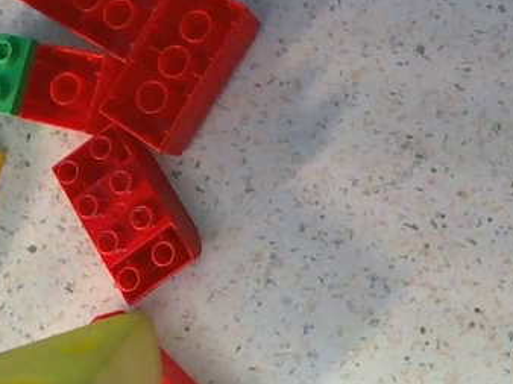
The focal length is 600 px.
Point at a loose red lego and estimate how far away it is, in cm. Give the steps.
Position in the image: (179, 62)
Edges: (138, 38), (220, 90)
Span in the image = sqrt((220 - 138)^2 + (90 - 38)^2) = 97 px
Physical span: about 3.7 cm
Depth = focal length * physical span / span in the image = 600 * 3.7 / 97 = 22.9 cm
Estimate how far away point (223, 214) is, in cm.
23.7
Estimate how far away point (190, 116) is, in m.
0.23
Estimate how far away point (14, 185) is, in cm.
25.5
